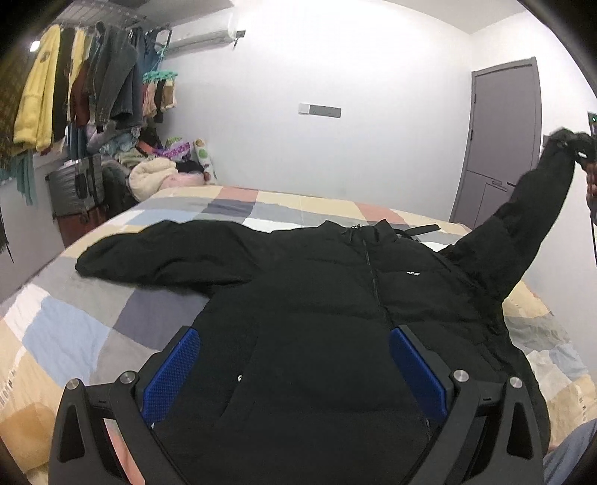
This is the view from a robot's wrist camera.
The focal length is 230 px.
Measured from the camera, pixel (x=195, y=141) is 168.1 cm away.
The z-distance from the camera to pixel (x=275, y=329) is 29.6 cm.
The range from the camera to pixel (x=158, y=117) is 144.8 cm.
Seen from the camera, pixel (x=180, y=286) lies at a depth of 40.5 cm.
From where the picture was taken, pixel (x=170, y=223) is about 45.8 cm away.
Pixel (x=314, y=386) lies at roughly 22.0 cm from the camera.
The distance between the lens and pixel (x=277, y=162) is 182.4 cm.
